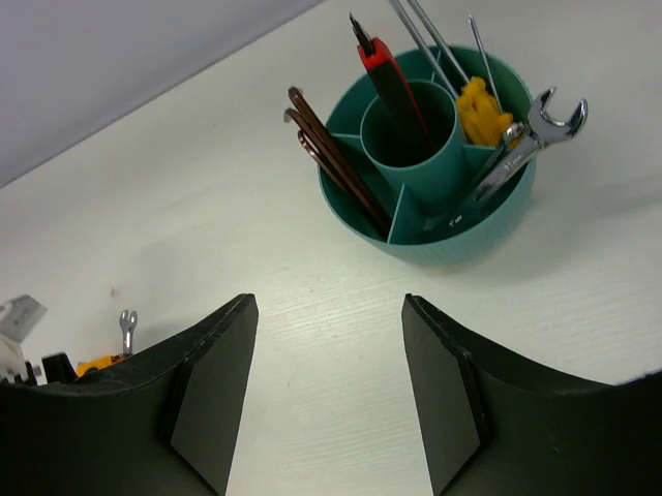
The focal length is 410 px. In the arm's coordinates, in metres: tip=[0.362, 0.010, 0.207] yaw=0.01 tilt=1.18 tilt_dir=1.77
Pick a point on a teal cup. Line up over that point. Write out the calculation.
Teal cup: pixel (465, 243)
Going straight down, the gripper lands at: (436, 336)
Offset right in the image ≈ 0.037 m
Offset up in the image ≈ 0.053 m
Image right, in the arm's axes = (cos(yaw), sin(yaw)) = (cos(0.01), sin(0.01)) = (1.000, 0.010)
Image up, in the arm's axes = (-sin(yaw), cos(yaw)) = (-0.010, 1.000)
Move = offset right × image right + offset up × image up = 0.037 × (1.000, 0.010) + 0.053 × (-0.010, 1.000) = (0.036, 0.053) m
Goal = tip + move = (0.362, 0.010) + (0.036, 0.053) = (0.398, 0.063) m
Distance to move = √(0.036² + 0.053²) = 0.064 m
Lined up to begin with (within 0.02 m)? 0.064 ≥ 0.02, so no
